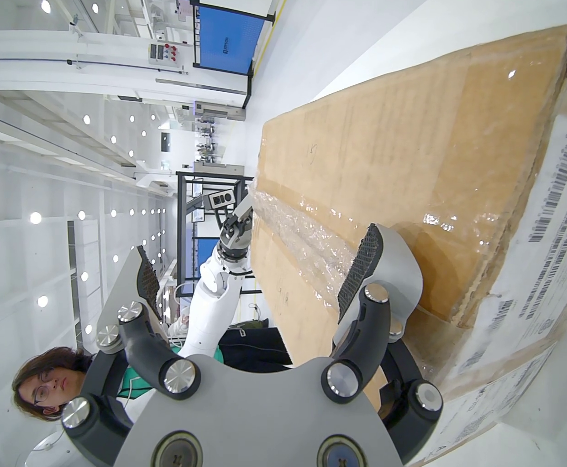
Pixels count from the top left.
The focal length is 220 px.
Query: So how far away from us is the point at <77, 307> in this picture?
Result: Around 415.0 cm
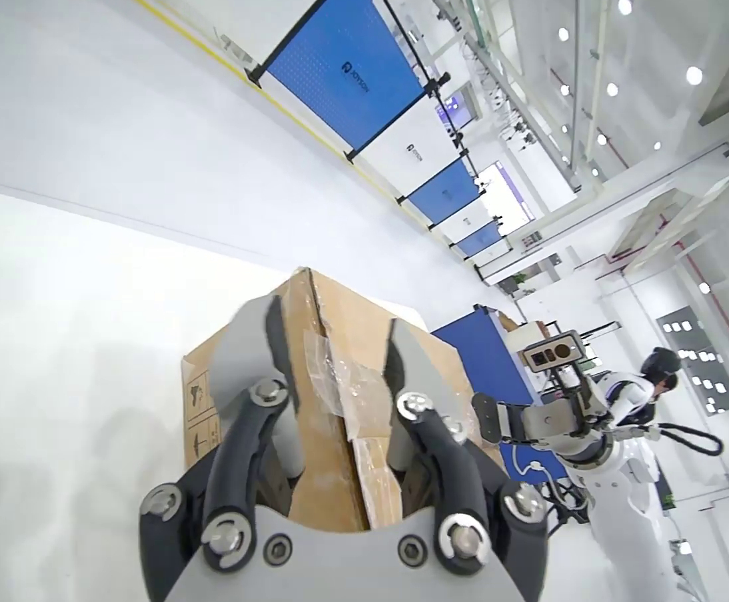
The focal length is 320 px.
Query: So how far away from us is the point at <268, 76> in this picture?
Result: Around 275.8 cm
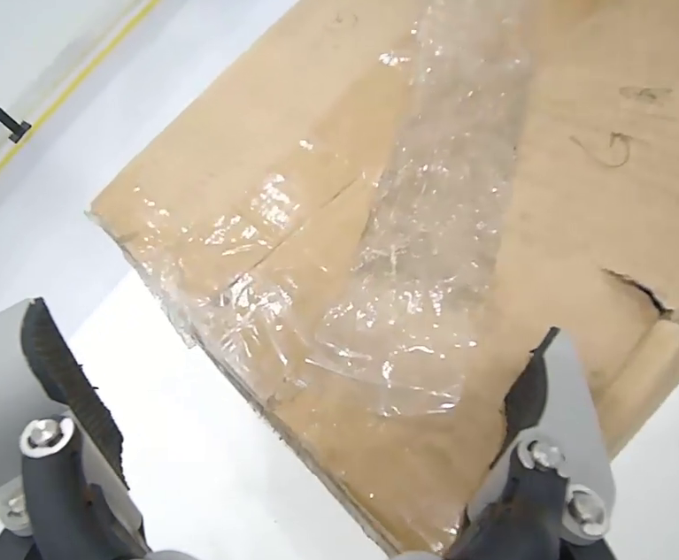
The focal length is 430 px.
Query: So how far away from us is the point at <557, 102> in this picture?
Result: Around 20.9 cm
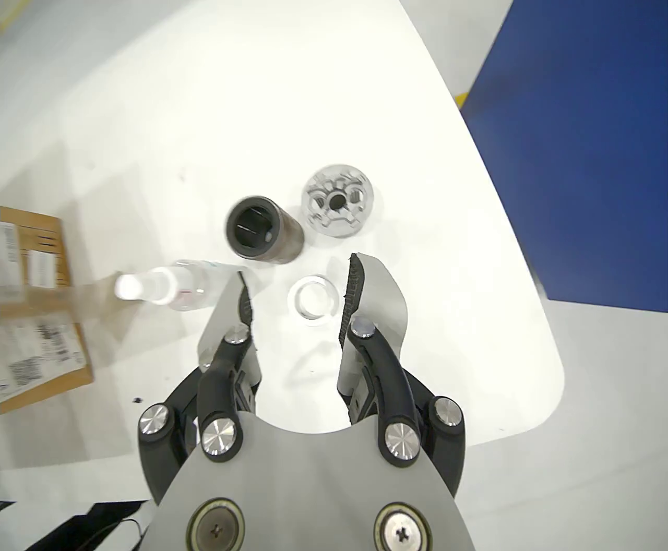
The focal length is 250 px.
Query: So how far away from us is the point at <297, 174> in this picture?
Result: Around 26.5 cm
